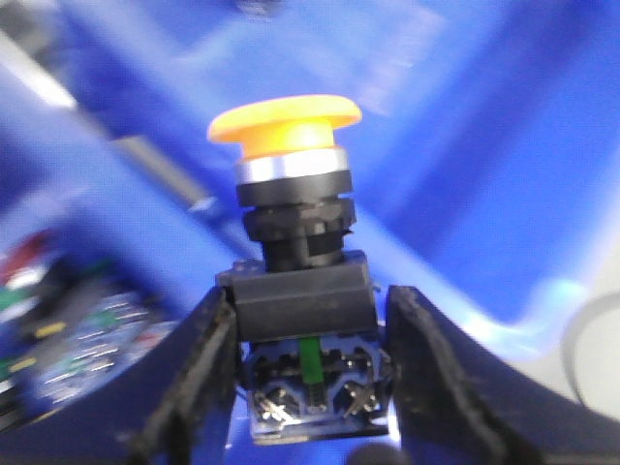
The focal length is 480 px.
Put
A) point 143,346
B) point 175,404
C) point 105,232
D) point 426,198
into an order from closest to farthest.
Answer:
1. point 175,404
2. point 105,232
3. point 143,346
4. point 426,198

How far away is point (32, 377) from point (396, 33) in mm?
372

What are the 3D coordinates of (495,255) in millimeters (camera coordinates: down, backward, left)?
(24, -272, -105)

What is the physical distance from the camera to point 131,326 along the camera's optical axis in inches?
10.56

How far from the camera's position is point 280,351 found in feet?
0.406

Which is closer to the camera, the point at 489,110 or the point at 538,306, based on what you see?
the point at 538,306

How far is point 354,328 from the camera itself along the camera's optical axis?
4.68 inches

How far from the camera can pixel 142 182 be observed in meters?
0.204

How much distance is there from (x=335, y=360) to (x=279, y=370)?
15 millimetres

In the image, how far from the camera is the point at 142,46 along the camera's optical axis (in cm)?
22.3

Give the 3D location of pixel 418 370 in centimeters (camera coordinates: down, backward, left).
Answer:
(3.3, -10.2, -2.3)

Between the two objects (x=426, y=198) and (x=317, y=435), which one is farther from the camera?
(x=426, y=198)

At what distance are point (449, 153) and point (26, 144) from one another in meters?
0.306

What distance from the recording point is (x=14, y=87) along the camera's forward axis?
20.3cm

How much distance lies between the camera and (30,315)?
0.250m

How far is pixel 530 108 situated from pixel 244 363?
391mm

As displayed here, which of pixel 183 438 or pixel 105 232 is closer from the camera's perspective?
pixel 183 438

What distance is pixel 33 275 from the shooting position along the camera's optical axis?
0.836 feet

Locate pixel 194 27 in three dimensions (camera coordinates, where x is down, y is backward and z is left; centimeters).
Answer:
(-13.6, -35.2, 8.5)

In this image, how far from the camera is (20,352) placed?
0.853 ft

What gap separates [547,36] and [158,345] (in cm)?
48.1

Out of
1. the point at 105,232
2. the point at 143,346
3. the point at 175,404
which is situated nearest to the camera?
the point at 175,404

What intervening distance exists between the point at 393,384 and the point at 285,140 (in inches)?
2.64
